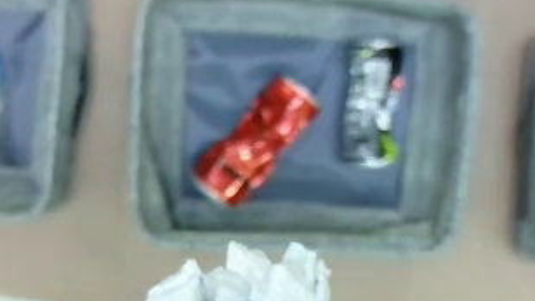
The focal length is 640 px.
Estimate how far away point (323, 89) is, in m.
0.590
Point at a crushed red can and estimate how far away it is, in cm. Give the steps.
Position in the image: (235, 167)
Endpoints: (209, 194), (306, 90)
Apparent size = √((306 − 209)² + (194 − 90)²) = 142 px
Actual size ≈ 12.4 cm
Depth = focal length × actual size ÷ apparent size = 640 × 12.4 ÷ 142 = 55.9 cm
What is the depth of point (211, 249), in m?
0.543
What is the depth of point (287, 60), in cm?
58.5
